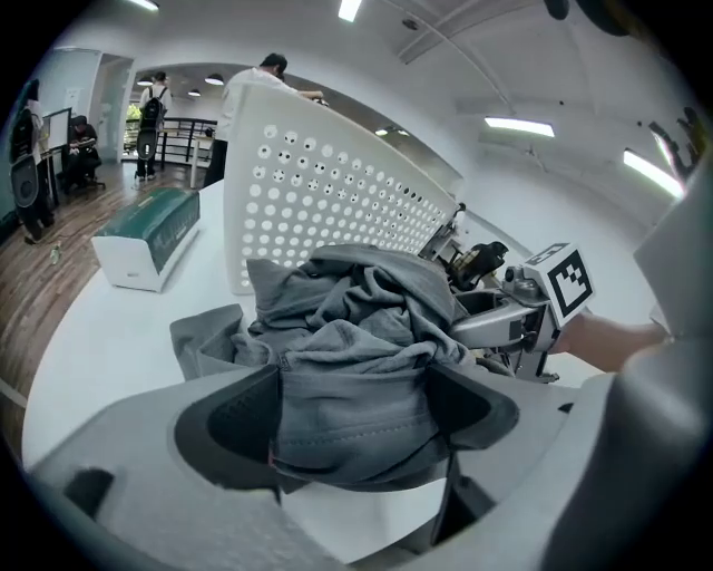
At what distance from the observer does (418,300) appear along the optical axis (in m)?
0.094

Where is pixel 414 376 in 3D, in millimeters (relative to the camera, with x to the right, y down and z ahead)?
(30, 47, 77)

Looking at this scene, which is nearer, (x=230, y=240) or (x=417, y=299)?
(x=417, y=299)

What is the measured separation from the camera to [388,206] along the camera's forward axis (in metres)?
0.192

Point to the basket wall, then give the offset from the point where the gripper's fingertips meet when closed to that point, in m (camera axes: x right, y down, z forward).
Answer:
[335,189], offset (-0.027, -0.145, 0.037)

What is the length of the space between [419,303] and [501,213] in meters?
4.430

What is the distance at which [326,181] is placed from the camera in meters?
0.137

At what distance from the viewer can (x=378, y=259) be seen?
100mm

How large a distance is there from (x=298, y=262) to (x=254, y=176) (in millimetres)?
107

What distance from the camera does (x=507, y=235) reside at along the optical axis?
272.7 centimetres

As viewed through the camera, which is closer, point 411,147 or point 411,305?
point 411,305

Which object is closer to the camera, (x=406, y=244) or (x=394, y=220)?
(x=394, y=220)

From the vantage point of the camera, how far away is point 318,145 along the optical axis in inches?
4.32

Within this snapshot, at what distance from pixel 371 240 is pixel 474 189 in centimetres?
495.0

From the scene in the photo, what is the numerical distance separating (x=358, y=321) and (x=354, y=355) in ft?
0.073

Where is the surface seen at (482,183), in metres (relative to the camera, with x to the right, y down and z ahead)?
(3.129, -2.499, 3.176)

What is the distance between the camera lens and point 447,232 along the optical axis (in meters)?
3.531

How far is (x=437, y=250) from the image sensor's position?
3.819 meters
